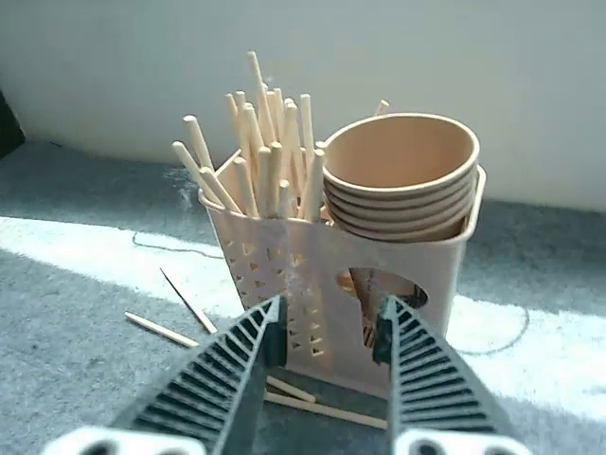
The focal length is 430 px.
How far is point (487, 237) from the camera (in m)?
0.41
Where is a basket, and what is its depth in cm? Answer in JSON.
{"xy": [299, 260], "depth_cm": 22.9}
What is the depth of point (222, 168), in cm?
26.2
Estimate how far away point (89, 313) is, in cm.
38.7
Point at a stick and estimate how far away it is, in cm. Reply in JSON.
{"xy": [206, 174], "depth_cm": 22.7}
